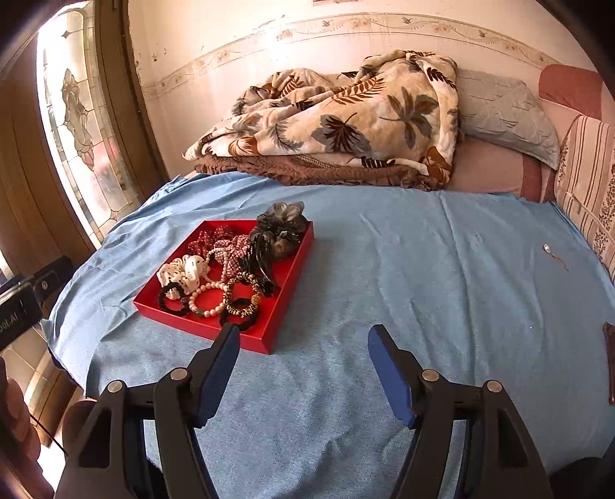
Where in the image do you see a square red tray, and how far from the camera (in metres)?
[273, 319], 0.264 metres

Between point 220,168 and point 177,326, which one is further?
point 220,168

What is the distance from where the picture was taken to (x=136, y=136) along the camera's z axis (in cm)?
87.2

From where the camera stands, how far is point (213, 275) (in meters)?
0.370

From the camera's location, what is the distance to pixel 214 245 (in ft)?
1.264

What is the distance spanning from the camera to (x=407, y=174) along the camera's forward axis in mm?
528

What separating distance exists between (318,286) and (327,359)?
0.117 m

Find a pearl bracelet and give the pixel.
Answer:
[209,295]

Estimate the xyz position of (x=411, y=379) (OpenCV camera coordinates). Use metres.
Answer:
(0.039, 0.042, 0.071)

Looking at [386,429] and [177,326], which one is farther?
[177,326]

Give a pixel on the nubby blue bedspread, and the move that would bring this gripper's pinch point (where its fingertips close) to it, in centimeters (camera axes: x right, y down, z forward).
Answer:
[423, 268], offset (18.1, -3.0, 19.7)

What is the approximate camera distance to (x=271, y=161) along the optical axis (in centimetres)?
65.6

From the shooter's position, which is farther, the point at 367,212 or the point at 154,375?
the point at 367,212

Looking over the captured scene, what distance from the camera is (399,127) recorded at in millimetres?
455

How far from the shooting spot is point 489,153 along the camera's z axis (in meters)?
0.435

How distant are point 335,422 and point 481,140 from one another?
696 mm

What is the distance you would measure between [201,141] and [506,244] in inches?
39.21

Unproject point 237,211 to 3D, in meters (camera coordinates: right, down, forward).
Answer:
(-0.154, -0.125, 0.528)

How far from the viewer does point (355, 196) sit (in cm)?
52.4

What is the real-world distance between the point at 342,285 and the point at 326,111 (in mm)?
457
